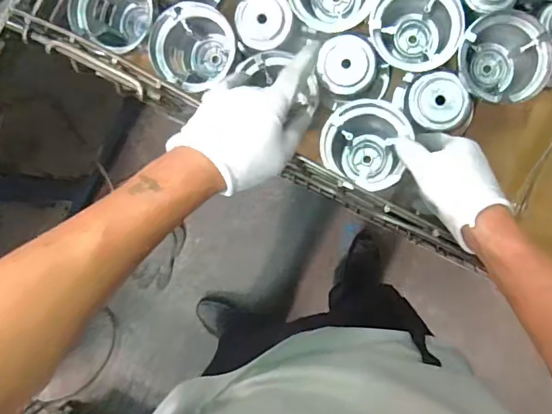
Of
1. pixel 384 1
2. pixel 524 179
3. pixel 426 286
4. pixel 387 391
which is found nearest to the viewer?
pixel 387 391

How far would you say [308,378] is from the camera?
0.367m

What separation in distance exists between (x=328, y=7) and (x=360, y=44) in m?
0.093

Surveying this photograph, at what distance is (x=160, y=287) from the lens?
4.465 ft

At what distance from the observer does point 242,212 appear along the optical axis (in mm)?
1292

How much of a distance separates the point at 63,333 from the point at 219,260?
1000 mm

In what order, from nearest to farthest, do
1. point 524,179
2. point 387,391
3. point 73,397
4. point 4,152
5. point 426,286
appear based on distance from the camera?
point 387,391 → point 524,179 → point 4,152 → point 426,286 → point 73,397

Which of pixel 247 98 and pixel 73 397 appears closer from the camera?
pixel 247 98

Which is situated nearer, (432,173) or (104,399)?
(432,173)

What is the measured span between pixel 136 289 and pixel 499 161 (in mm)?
1093

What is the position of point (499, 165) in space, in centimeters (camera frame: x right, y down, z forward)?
(26.1, -4.8, 51.9)

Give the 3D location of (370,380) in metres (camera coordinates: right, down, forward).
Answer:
(0.066, 0.120, 0.333)

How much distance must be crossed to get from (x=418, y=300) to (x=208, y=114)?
0.995m

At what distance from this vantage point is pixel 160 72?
51.9 centimetres

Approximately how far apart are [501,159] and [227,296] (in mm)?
945

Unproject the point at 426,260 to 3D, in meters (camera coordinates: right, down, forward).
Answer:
(0.400, 0.141, 1.224)

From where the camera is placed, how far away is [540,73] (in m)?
0.436

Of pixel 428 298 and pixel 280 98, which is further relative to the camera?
pixel 428 298

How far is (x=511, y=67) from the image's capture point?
48.9 cm

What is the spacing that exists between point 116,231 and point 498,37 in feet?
1.435

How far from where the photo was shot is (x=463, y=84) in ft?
1.486

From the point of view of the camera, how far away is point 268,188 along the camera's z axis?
1280mm

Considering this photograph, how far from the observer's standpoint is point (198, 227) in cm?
132.9
